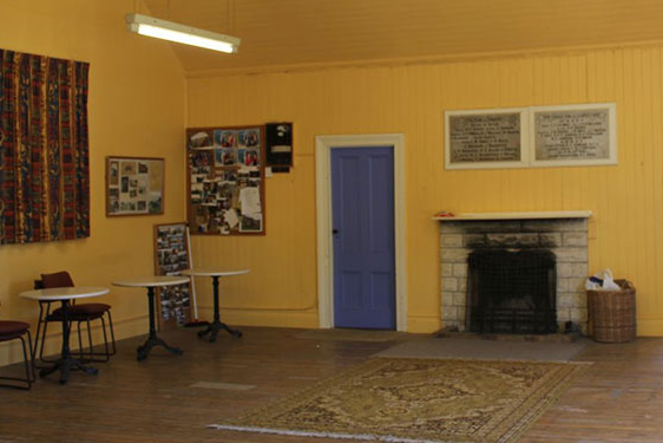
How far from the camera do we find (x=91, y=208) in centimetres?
954

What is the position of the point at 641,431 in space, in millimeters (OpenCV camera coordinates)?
(1911, 1301, 5564)

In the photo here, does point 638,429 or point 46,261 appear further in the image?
point 46,261

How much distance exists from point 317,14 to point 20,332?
428 centimetres

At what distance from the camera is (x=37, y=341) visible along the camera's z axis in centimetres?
889

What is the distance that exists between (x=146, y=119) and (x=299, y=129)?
1663mm

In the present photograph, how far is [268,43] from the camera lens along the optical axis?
10.2 metres

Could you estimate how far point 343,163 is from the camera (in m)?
10.4

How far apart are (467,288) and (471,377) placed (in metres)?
2.31

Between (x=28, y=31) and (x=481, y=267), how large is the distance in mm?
4958

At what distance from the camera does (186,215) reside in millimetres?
10992

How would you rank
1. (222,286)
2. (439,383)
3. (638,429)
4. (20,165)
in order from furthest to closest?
(222,286), (20,165), (439,383), (638,429)

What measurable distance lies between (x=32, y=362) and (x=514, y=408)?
13.1ft

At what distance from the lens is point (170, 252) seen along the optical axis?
10544 millimetres

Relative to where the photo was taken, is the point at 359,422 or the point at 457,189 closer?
the point at 359,422

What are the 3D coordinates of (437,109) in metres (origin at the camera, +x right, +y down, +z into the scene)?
(1.14, -1.22, 9.86)

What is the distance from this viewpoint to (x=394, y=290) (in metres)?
10.2

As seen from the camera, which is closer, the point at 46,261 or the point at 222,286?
the point at 46,261

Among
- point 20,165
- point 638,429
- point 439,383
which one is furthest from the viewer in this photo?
point 20,165

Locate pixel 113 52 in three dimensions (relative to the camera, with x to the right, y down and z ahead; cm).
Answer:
(-225, -176, 979)

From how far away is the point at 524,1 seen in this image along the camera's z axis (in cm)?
874

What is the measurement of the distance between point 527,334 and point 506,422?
3.37 meters

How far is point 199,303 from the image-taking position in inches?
437
